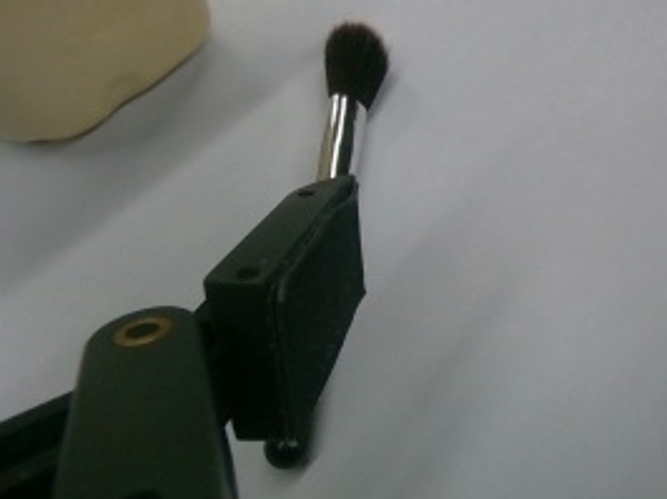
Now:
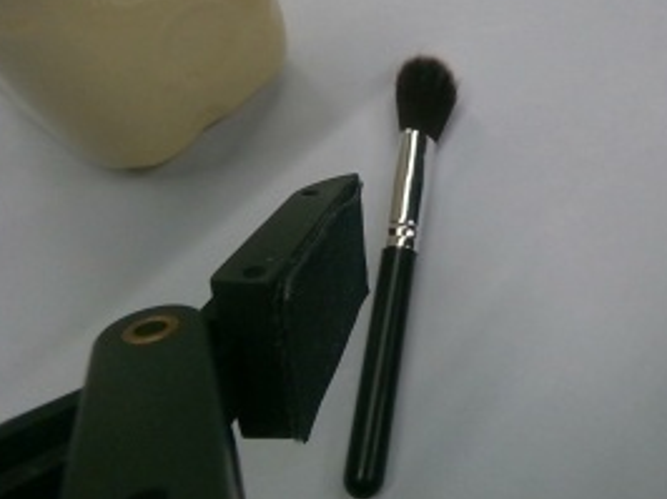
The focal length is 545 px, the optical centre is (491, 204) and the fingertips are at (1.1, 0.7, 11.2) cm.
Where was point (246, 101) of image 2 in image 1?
[169, 74]
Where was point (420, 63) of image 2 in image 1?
[347, 29]
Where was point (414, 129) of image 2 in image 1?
[343, 94]
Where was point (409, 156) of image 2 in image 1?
[338, 121]
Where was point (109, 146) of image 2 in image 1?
[13, 119]
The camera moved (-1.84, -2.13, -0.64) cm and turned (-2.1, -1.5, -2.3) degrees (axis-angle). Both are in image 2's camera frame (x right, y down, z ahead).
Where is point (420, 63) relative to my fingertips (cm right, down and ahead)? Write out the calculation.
Same point in image 1: (347, 29)
Lens distortion: small
Without the rotation = (347, 29) rotated by (2.1, 1.5, 2.3) degrees = (368, 2)
Shift in y = 2 − 63 = -61 px
Pixels from centre = 2 − 204 = -202 px
Depth = (focal length × move down − pixels from centre × move ahead) / shift = (545 × (-2.13) − (-202) × (-0.64)) / (-61) = (-1160.85 − 129.28) / (-61) = -1290.13 / (-61) = 21.1 cm
Right of the camera = (x − centre x) × depth / focal length = (420 − 491) × 21.1 / 545 = -2.7 cm
Down from the camera = (y − centre y) × depth / focal length = (63 − 204) × 21.1 / 545 = -5.5 cm
Offset = (right, down, depth) − fingertips = (-2.7, -5.5, 21.1) − (1.1, 0.7, 11.2) = (-3.8, -6.2, 9.9) cm
Between the fingers? no
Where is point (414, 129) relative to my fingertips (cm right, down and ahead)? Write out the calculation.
Same point in image 1: (343, 94)
Lens distortion: small
Without the rotation = (343, 94) rotated by (2.1, 1.5, 2.3) degrees = (362, 68)
Shift in y = 68 − 129 = -61 px
Pixels from centre = 68 − 204 = -136 px
Depth = (focal length × move down − pixels from centre × move ahead) / shift = (545 × (-2.13) − (-136) × (-0.64)) / (-61) = (-1160.85 − 87.04) / (-61) = -1247.89 / (-61) = 20.5 cm
Right of the camera = (x − centre x) × depth / focal length = (414 − 491) × 20.5 / 545 = -2.9 cm
Down from the camera = (y − centre y) × depth / focal length = (129 − 204) × 20.5 / 545 = -2.8 cm
Offset = (right, down, depth) − fingertips = (-2.9, -2.8, 20.5) − (1.1, 0.7, 11.2) = (-4.0, -3.5, 9.3) cm
Between the fingers? no
